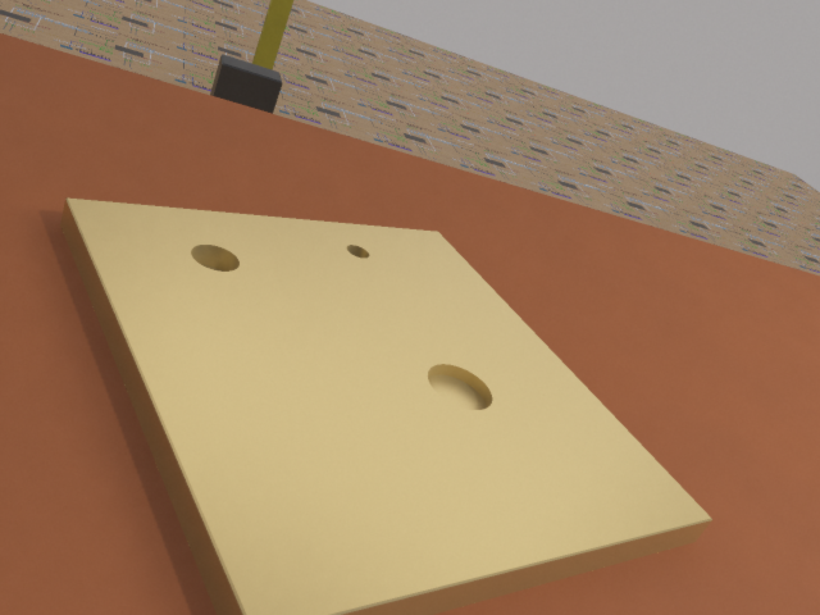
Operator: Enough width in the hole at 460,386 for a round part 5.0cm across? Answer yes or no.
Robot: no
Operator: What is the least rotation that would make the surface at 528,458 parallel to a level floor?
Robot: 0°
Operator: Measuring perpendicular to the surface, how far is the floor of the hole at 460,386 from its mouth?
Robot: 0.5cm
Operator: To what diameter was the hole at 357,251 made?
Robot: 1.1cm
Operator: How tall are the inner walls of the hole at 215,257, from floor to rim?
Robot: 0.9cm
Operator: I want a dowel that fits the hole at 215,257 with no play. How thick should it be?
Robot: 1.8cm
